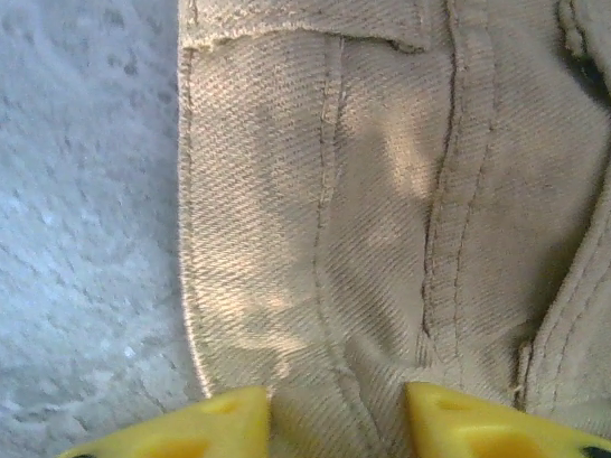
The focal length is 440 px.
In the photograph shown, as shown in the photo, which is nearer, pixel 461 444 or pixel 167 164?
pixel 461 444

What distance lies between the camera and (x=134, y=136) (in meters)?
0.09

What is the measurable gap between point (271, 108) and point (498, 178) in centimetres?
7.0

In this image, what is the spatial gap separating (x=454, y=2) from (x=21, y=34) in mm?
99

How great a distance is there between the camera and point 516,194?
0.13 meters

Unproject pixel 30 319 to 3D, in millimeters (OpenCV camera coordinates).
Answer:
(-54, 18, 88)

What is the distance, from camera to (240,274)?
97 mm

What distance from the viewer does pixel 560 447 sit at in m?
0.06

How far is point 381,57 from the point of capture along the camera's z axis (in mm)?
108

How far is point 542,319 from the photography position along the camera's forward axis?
0.13 metres

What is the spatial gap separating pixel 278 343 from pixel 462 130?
74 millimetres

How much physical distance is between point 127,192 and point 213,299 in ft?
0.09

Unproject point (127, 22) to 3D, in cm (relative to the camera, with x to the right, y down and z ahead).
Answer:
(-3.7, -4.2, 9.2)

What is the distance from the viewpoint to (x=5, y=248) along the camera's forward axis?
0.284 ft

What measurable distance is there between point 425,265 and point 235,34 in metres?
0.07

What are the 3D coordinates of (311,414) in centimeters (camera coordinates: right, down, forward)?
(0.1, 4.3, 10.0)

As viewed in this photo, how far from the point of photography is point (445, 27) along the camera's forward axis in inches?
4.47

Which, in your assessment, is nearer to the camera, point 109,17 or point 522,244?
point 109,17

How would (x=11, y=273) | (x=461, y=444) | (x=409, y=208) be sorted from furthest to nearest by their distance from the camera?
(x=409, y=208) → (x=11, y=273) → (x=461, y=444)

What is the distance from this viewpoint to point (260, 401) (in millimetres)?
82

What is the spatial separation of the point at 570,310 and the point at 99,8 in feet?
0.50

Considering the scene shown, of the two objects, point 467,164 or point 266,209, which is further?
point 467,164

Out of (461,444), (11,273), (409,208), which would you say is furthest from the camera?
(409,208)
